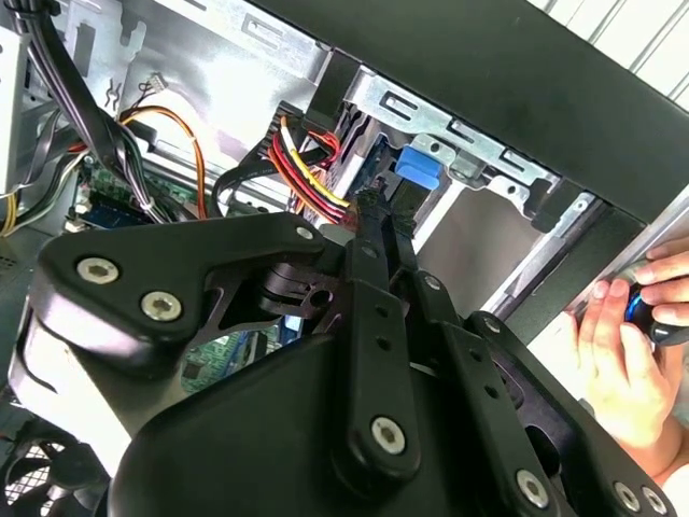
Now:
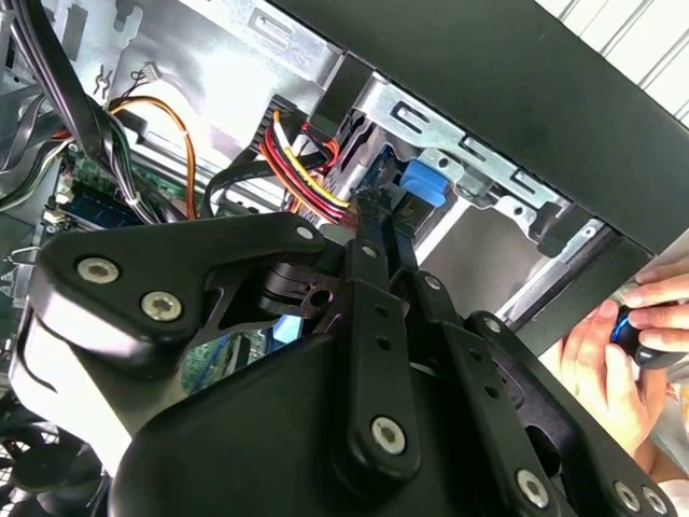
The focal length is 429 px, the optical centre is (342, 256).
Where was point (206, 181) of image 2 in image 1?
[213, 183]
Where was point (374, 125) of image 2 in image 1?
[369, 117]
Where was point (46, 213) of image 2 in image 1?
[67, 224]
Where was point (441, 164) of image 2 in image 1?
[433, 148]
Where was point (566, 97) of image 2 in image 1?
[546, 76]
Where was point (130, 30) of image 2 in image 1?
[135, 44]
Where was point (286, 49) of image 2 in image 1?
[278, 49]
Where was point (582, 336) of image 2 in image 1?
[597, 317]
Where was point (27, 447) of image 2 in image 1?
[62, 448]
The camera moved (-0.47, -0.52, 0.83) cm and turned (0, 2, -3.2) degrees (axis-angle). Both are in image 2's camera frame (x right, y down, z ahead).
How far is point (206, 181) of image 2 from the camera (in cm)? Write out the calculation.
In image 1: (213, 183)
Lens distortion: small
Corrected for the turn = (213, 183) rotated by (0, -2, 3.2) degrees = (201, 175)
Parallax in y = 175 − 181 = -6 px, too small to triangulate
Depth by eye ≈ 31.6 cm
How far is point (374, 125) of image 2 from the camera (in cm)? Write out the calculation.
In image 1: (369, 117)
Lens distortion: small
Corrected for the turn = (369, 117) rotated by (0, -2, 3.2) degrees = (362, 119)
Parallax in x = 362 − 374 = -12 px
Pixels from centre = 362 − 342 = 20 px
Depth = (focal length × move right − pixels from centre × move ahead) ÷ parallax = (429 × (-0.47) − 20 × 0.83) ÷ (-12) = (-201.63 − 16.6) ÷ (-12) = -218.23 ÷ (-12) = 18.2 cm
